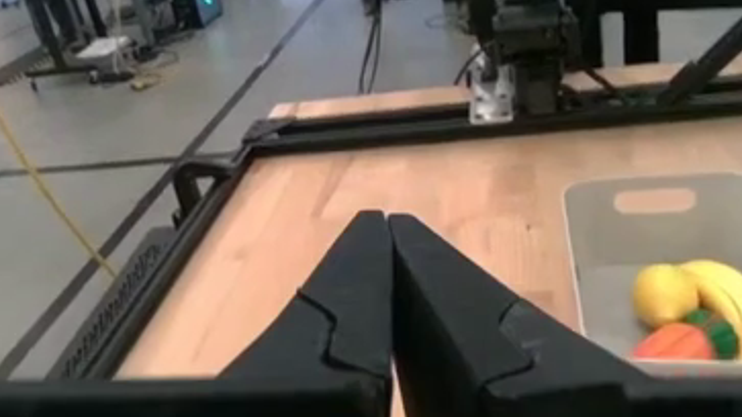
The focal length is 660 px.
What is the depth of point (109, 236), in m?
2.739
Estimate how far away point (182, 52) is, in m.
5.192
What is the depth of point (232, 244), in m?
0.703
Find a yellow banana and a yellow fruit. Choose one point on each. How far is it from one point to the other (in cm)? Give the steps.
Yellow banana: at (732, 297), depth ≈ 44.1 cm
Yellow fruit: at (665, 297), depth ≈ 45.2 cm
Difference across the image ≈ 4.0 cm
Depth difference = 45.2 - 44.1 = 1.1 cm
Total distance = √(difference across the image² + depth difference²) = √(4.0² + 1.1²) = 4.1 cm
